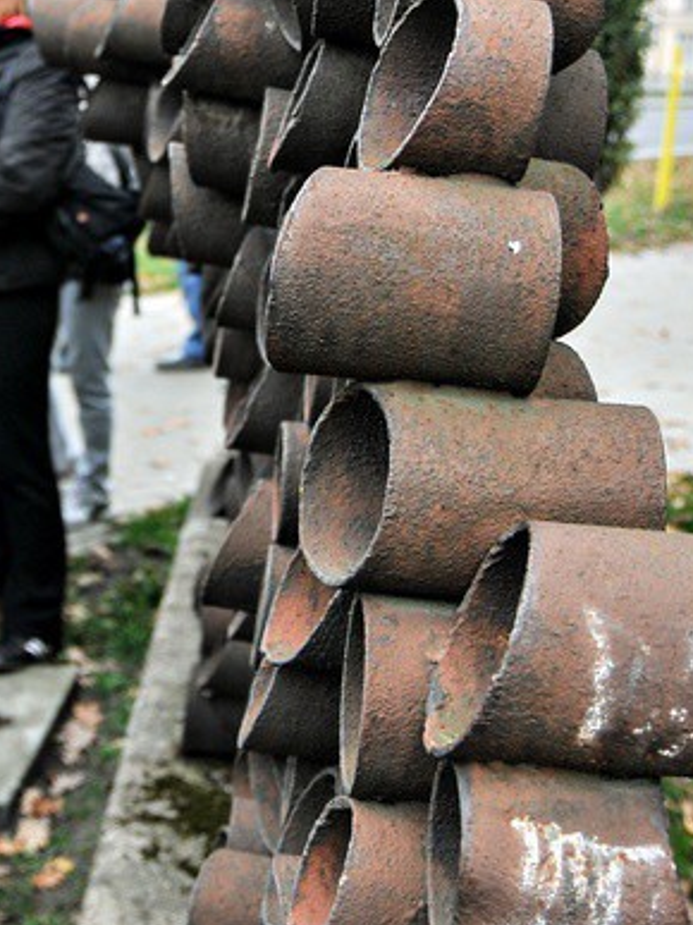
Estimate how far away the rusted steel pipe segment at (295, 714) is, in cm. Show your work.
Edge pixels: (243, 717), (339, 716)
Actual size ≈ 11.3 cm
Size in pixels = √((339 - 243)² + (717 - 716)²) = 96 px
Focal length ≈ 1420 px
Depth = focal length × actual size / size in pixels = 1420 × 11.3 / 96 = 167.1 cm
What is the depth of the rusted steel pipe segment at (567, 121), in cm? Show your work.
Edge pixels: (593, 49), (567, 163)
Actual size ≈ 13.2 cm
Size in pixels = √((593 - 567)² + (163 - 49)²) = 117 px
Depth = focal length × actual size / size in pixels = 1420 × 13.2 / 117 = 160.2 cm
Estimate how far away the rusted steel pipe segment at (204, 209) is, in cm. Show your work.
Edge pixels: (182, 144), (185, 261)
Actual size ≈ 20.2 cm
Size in pixels = √((185 - 182)² + (261 - 144)²) = 117 px
Depth = focal length × actual size / size in pixels = 1420 × 20.2 / 117 = 245.2 cm
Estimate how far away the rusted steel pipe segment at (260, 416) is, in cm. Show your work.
Edge pixels: (289, 374), (246, 452)
Actual size ≈ 14.7 cm
Size in pixels = √((289 - 246)² + (452 - 374)²) = 89 px
Depth = focal length × actual size / size in pixels = 1420 × 14.7 / 89 = 234.5 cm
